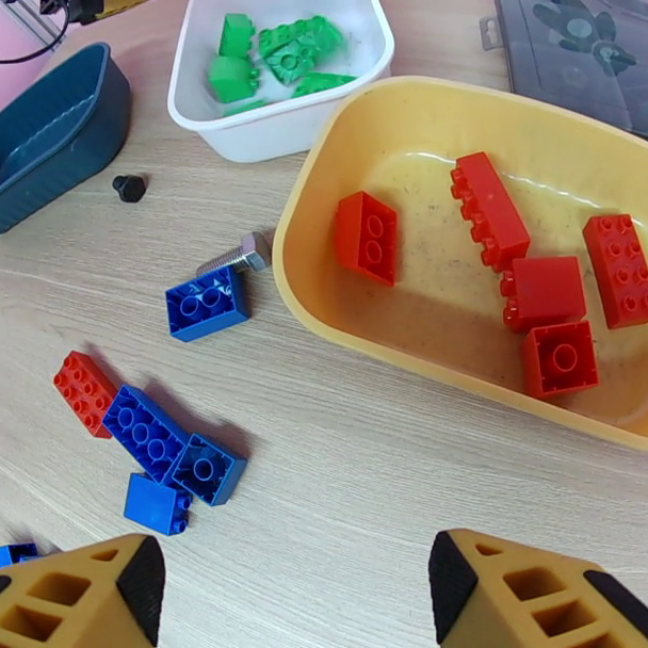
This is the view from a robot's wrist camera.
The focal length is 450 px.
1. Swiping the black screw at (129, 188) toward the gripper: right or left, from the camera's view?
right
2. Measuring x from the photo's centre, increasing to the right, is the single blue square brick at (209, 301)'s horizontal error positive or negative?
negative
3. Is the single blue square brick at (209, 301) most distant from the left or right edge of the photo?
right
4. Suppose someone at the camera is told the black screw at (129, 188) is leftward of the silver screw at (237, 255). Were they told the truth?
yes
